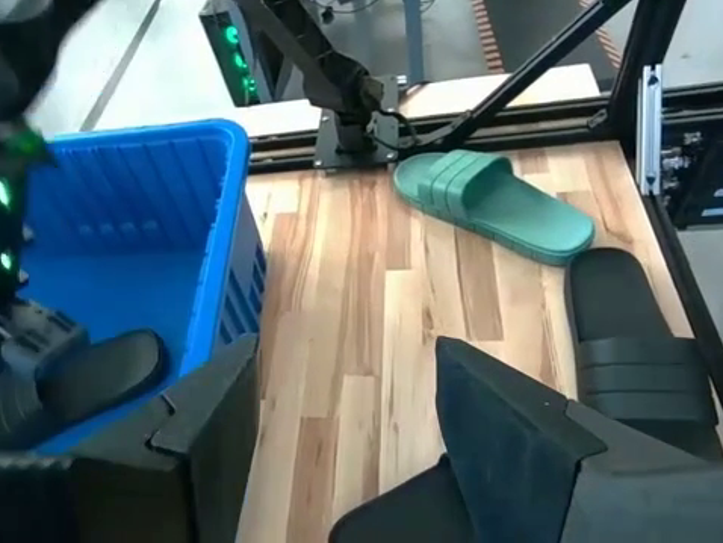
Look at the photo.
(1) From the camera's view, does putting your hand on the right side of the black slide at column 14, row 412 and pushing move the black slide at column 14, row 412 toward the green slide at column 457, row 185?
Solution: No
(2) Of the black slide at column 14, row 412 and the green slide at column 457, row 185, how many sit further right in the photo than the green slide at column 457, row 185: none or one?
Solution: None
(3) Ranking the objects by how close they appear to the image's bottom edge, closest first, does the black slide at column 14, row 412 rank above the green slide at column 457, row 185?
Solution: Yes
